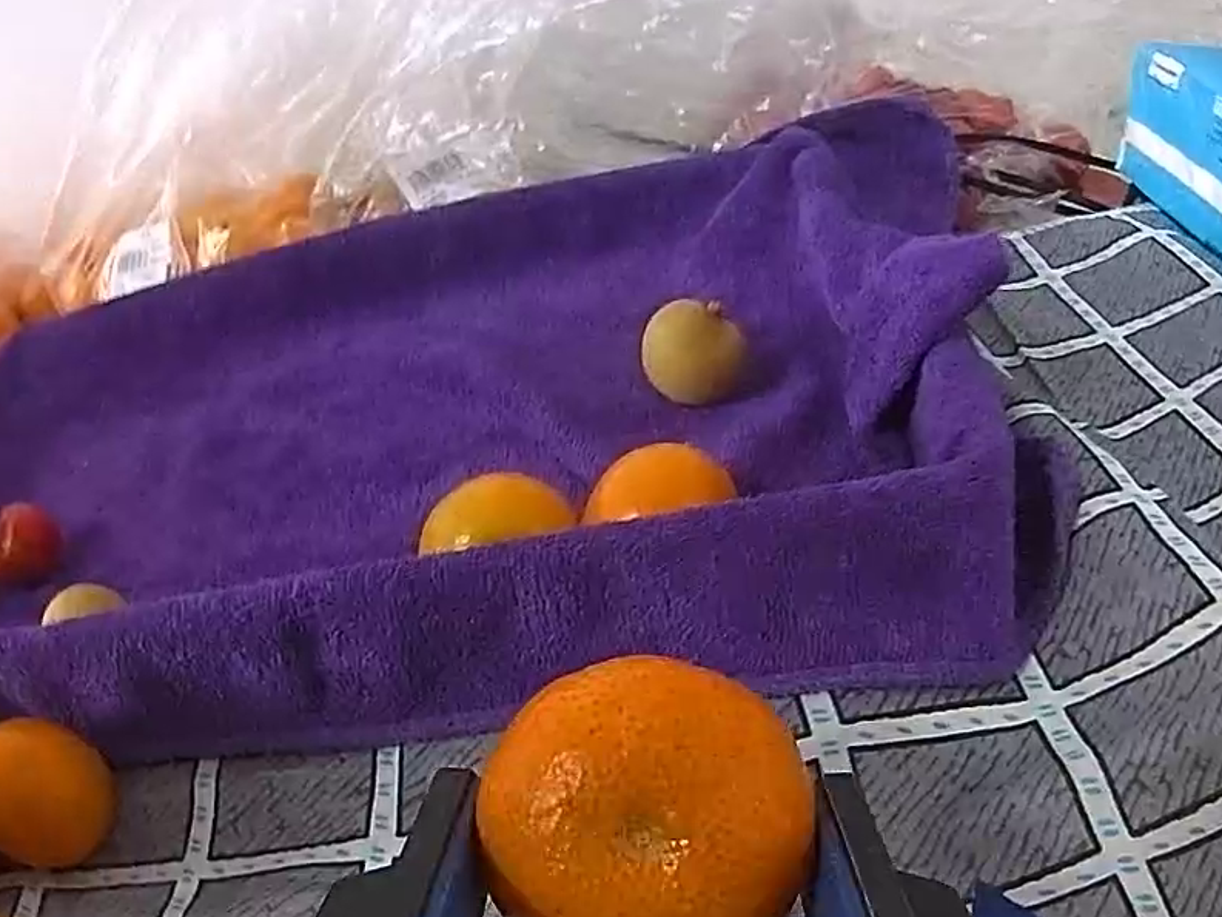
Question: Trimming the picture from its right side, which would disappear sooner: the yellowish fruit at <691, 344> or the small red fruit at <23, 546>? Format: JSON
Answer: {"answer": "the yellowish fruit"}

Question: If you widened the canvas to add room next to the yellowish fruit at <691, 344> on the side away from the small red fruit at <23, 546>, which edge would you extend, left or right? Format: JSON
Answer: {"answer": "right"}

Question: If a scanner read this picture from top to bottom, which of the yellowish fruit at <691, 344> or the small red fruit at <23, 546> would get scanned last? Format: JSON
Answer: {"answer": "the small red fruit"}

